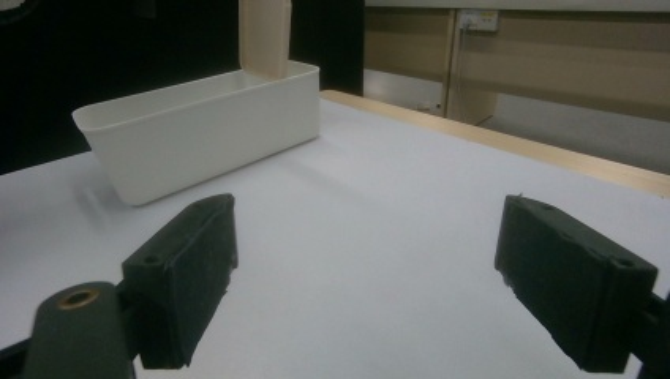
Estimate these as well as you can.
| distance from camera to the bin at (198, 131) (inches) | 14.6 |
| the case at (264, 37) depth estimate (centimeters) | 41.5 |
